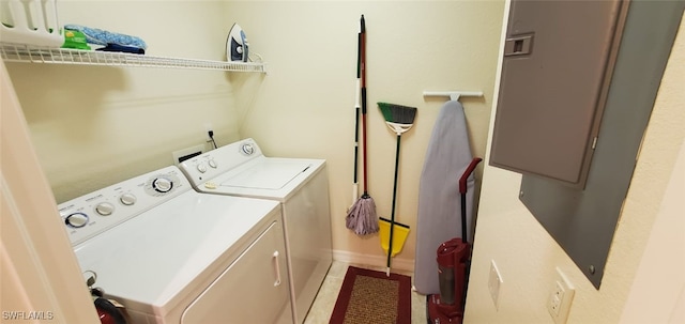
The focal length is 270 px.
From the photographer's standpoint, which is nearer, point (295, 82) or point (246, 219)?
point (246, 219)

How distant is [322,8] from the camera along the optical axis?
177cm

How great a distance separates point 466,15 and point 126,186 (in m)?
2.00

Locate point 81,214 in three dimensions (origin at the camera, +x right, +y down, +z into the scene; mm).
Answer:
(-1031, 207, 1068)

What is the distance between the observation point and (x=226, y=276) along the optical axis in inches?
38.5

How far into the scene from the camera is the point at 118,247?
3.31ft

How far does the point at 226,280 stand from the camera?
0.98 meters

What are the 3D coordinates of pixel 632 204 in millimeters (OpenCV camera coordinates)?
(427, 63, 399)

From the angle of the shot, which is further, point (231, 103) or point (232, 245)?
point (231, 103)

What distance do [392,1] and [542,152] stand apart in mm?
1563

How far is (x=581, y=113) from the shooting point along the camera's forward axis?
402 mm

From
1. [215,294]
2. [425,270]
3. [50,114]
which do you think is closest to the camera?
[215,294]

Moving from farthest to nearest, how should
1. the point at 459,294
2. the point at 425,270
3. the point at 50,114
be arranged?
the point at 425,270 → the point at 459,294 → the point at 50,114

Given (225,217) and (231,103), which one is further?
(231,103)

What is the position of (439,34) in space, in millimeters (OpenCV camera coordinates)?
(587, -772, 1637)

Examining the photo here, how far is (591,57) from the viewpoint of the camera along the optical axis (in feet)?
1.26

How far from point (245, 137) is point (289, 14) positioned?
0.99 meters

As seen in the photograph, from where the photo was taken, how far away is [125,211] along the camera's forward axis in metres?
1.21

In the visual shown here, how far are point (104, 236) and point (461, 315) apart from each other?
71.0 inches

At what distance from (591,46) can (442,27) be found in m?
1.42

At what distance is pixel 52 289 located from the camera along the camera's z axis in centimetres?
44

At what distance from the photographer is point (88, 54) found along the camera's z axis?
1.02 metres

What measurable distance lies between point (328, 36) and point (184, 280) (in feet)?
5.28
